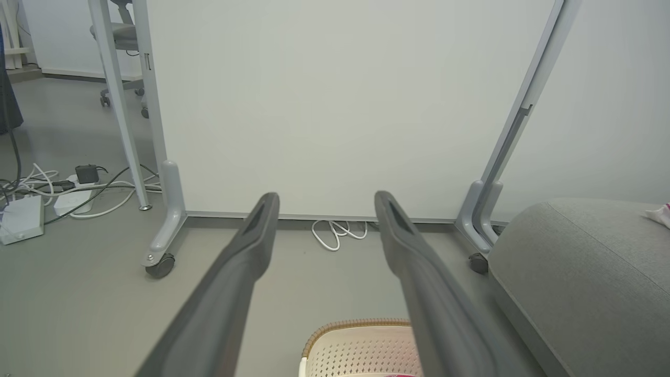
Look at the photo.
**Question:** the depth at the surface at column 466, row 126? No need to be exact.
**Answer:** around 30 in

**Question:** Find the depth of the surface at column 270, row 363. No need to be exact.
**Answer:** around 20 in

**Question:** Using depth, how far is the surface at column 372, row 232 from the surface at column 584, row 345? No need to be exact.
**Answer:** around 23 in

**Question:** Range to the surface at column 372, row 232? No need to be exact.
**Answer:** around 36 in

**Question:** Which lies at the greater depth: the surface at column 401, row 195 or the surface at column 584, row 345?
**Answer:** the surface at column 401, row 195

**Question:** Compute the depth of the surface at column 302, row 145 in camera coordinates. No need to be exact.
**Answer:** around 28 in

